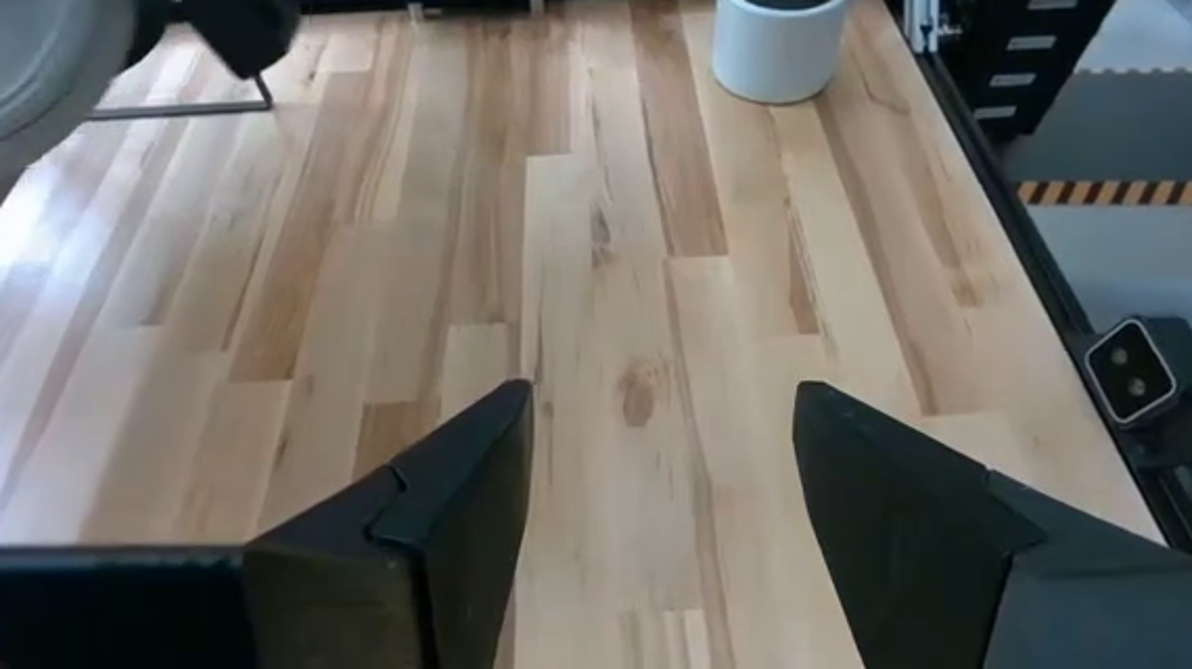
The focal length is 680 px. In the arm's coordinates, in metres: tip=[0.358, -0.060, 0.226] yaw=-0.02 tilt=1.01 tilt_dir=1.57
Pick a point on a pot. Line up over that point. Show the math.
Pot: at (783, 21)
Going straight down, the gripper lands: below the image
Error right in the image: about 0.100 m
Error up in the image: about 0.381 m
Image right, in the arm's axes = (cos(yaw), sin(yaw)) = (cos(-0.02), sin(-0.02)) = (1.000, -0.020)
Image up, in the arm's axes = (-sin(yaw), cos(yaw)) = (0.020, 1.000)
Move = error right * image right + error up * image up = 0.100 * (1.000, -0.020) + 0.381 * (0.020, 1.000) = (0.108, 0.379) m
Goal = tip + move = (0.358, -0.060) + (0.108, 0.379) = (0.466, 0.319) m
Distance to move = sqrt(0.108^2 + 0.379^2) = 0.394 m
Already lined up (within 0.02 m)? 0.394 >= 0.02, so no
